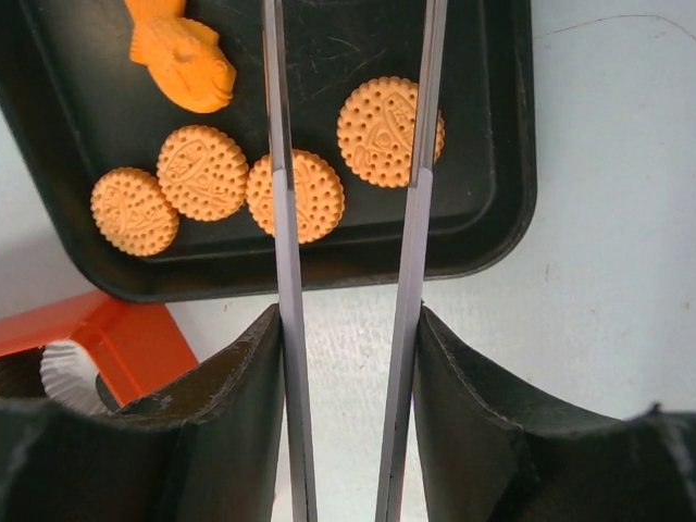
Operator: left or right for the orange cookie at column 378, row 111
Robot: Right
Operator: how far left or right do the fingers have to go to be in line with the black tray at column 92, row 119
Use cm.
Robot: 13.4 centimetres left
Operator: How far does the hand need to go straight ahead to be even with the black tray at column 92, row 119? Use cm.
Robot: 12.8 centimetres
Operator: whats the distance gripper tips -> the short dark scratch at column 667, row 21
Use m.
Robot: 0.170 metres
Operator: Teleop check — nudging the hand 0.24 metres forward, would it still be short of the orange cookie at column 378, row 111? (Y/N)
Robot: N
